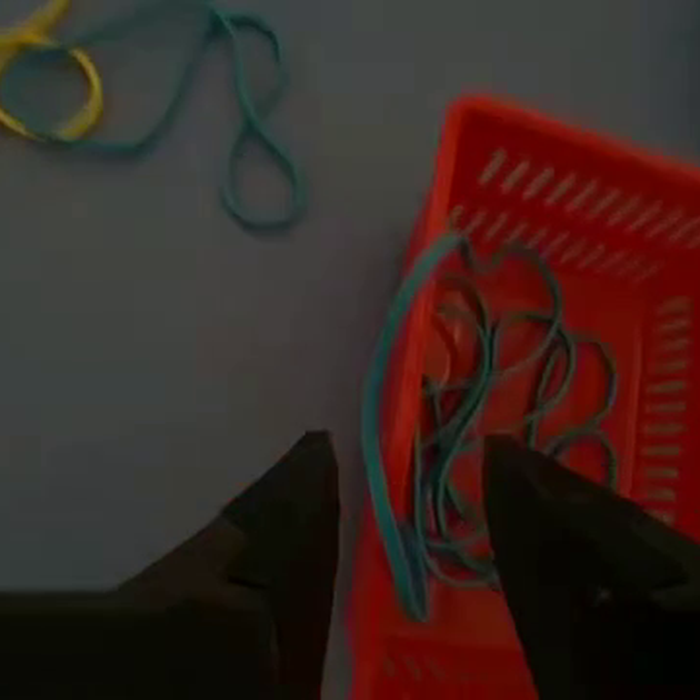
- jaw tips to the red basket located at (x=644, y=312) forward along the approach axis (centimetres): 11.5
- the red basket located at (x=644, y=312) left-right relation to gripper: right
